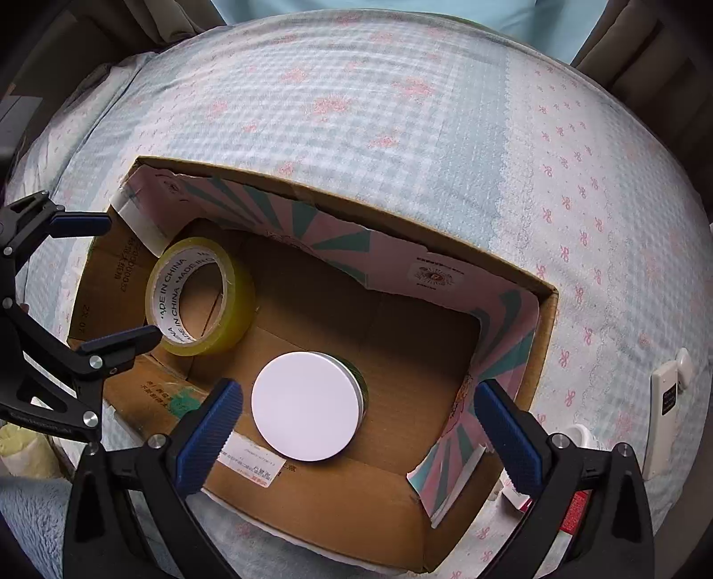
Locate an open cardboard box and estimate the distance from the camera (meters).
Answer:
(312, 503), 0.119 meters

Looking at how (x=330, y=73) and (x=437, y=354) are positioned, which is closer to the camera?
(x=437, y=354)

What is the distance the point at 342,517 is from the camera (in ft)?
0.370

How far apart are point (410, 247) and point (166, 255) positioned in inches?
7.64

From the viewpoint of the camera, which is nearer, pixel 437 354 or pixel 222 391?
pixel 222 391

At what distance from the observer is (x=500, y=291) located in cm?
12.8

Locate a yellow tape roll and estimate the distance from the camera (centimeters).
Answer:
[201,296], 21.2 centimeters

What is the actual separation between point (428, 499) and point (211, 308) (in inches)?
8.61

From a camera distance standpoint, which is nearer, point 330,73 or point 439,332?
point 439,332

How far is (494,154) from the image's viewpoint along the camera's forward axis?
0.687 ft

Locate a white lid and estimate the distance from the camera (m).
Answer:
[308, 412], 0.147 m

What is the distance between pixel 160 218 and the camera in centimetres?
19.1

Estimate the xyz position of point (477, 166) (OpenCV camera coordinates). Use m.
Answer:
(0.112, -0.126, 0.209)

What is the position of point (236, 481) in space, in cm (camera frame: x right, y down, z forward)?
(-6.6, 9.8, 11.6)

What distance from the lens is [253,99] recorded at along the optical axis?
0.833 ft

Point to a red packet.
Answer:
(575, 512)

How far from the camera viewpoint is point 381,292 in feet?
0.648

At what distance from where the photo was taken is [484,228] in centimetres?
19.9

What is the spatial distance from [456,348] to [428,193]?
0.418ft

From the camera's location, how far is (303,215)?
0.464 ft

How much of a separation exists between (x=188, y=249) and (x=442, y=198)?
21.4 centimetres
